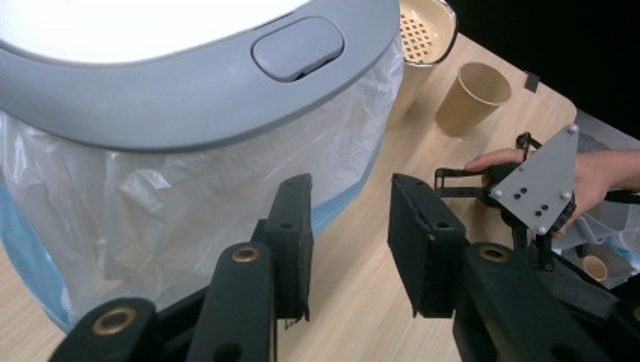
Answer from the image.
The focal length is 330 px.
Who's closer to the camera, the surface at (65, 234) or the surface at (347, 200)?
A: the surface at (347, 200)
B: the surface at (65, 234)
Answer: B
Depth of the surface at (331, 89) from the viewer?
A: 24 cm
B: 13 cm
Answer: B
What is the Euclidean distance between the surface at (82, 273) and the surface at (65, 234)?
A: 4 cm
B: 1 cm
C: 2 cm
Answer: C
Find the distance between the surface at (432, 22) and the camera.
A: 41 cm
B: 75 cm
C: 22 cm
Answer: A
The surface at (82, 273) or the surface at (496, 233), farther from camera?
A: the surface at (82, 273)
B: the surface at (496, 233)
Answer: B
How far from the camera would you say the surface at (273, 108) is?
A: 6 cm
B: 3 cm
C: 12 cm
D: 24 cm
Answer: C
